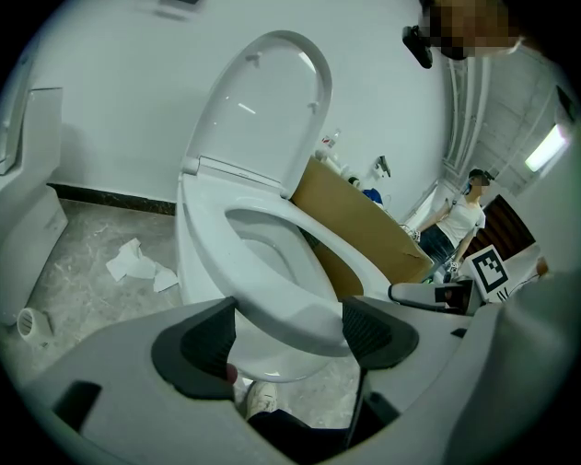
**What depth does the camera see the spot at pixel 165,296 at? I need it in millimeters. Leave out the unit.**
414

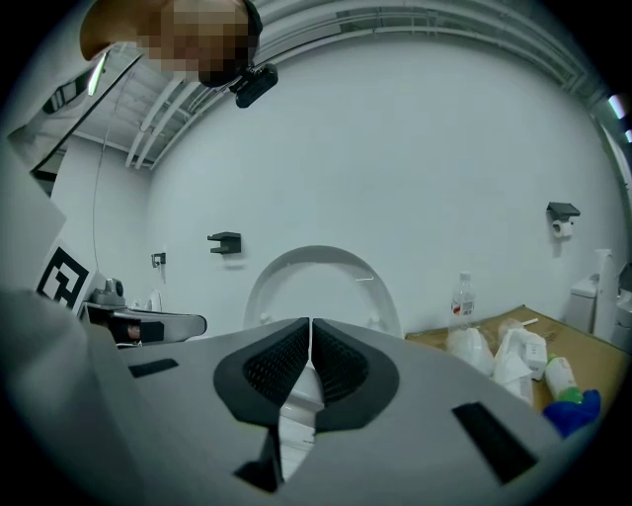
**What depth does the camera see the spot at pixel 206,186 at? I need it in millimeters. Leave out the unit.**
868

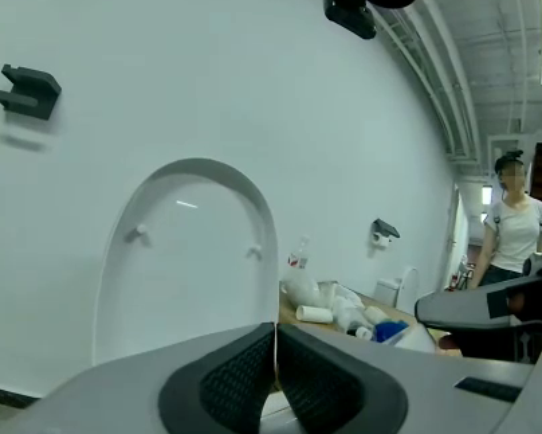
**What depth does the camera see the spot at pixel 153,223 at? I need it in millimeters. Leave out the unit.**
337

